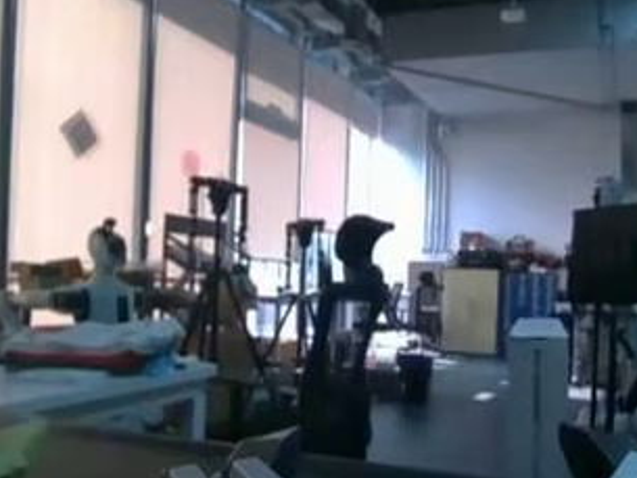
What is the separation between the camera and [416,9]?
23.840 ft

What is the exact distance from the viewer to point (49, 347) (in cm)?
133.5

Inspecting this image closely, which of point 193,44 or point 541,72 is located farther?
point 541,72

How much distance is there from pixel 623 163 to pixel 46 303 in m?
6.092

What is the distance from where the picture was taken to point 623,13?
6.313 meters

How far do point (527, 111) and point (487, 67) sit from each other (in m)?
0.643

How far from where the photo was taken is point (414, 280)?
24.694 ft

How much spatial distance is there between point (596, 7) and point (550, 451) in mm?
6374

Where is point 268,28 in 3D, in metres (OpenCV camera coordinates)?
(-0.468, -2.071, 7.013)

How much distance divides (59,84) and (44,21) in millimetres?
401

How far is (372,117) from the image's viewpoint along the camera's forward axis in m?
7.848

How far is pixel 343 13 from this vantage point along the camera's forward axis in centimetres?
701.3

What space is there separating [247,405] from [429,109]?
6.087 metres

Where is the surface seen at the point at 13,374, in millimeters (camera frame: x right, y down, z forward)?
(-543, 246, 1291)

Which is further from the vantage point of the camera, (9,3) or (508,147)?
(508,147)

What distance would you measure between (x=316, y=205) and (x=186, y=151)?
74.43 inches

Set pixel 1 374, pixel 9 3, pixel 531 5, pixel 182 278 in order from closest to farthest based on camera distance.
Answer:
pixel 1 374 < pixel 9 3 < pixel 182 278 < pixel 531 5

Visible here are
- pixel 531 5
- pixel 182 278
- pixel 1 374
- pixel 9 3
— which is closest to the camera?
pixel 1 374

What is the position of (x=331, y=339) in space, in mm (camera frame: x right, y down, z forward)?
(44, 311, 2131)

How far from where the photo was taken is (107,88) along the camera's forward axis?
531.2 cm

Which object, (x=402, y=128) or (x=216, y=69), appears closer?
(x=216, y=69)

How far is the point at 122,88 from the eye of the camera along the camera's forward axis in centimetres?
543.1

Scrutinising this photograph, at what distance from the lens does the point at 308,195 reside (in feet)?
24.423
